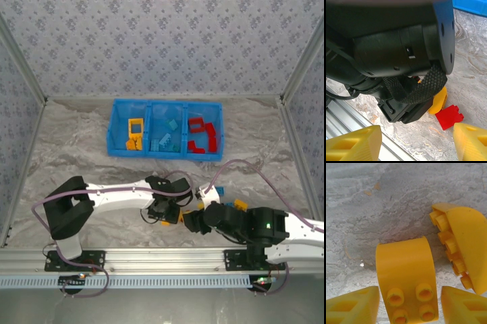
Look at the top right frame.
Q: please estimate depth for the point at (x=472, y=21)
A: 0.314 metres
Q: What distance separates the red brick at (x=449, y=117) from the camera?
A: 0.224 metres
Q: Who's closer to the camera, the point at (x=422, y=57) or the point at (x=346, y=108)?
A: The point at (x=422, y=57)
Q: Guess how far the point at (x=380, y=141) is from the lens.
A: 0.092 metres
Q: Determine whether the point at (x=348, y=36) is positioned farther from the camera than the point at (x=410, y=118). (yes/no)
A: No
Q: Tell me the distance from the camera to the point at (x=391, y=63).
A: 0.072 metres
